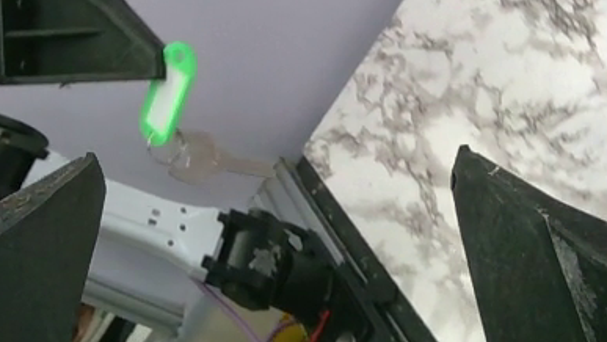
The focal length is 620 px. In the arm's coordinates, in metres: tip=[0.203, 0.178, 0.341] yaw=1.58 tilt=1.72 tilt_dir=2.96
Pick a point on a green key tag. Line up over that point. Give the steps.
Green key tag: at (167, 96)
Going straight down, the gripper lands: below the image
Offset right in the image ≈ -0.081 m
Offset up in the image ≈ 0.110 m
Image right, in the arm's axes = (cos(yaw), sin(yaw)) = (cos(1.58), sin(1.58)) = (-0.009, 1.000)
Image up, in the arm's axes = (-sin(yaw), cos(yaw)) = (-1.000, -0.009)
Move = offset right × image right + offset up × image up = -0.081 × (-0.009, 1.000) + 0.110 × (-1.000, -0.009) = (-0.109, -0.082) m
New position = tip + move = (0.203, 0.178) + (-0.109, -0.082) = (0.094, 0.096) m
Length of the move = √((-0.109)² + (-0.082)²) = 0.136 m
Lined up to begin with (within 0.02 m)? 0.136 ≥ 0.02, so no
